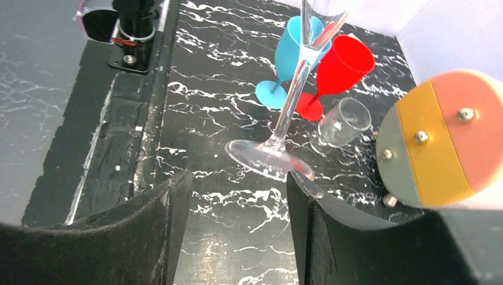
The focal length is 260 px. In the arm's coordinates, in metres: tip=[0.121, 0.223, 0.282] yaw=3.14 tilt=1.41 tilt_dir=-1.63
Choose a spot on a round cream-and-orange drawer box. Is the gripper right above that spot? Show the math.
Round cream-and-orange drawer box: at (439, 143)
Going straight down, the gripper lands at: (186, 248)
Error right in the image: about 0.375 m
Error up in the image: about 0.150 m
Image right, in the arm's axes = (cos(yaw), sin(yaw)) = (cos(3.14), sin(3.14)) = (-1.000, 0.002)
Image up, in the arm's axes = (-sin(yaw), cos(yaw)) = (-0.002, -1.000)
Move = error right * image right + error up * image up = 0.375 * (-1.000, 0.002) + 0.150 * (-0.002, -1.000) = (-0.375, -0.149) m
Goal = tip + move = (0.121, 0.223) + (-0.375, -0.149) = (-0.254, 0.074) m
Length of the move = sqrt((-0.375)^2 + (-0.149)^2) = 0.404 m
Lined up (within 0.02 m)? 0.404 >= 0.02, so no
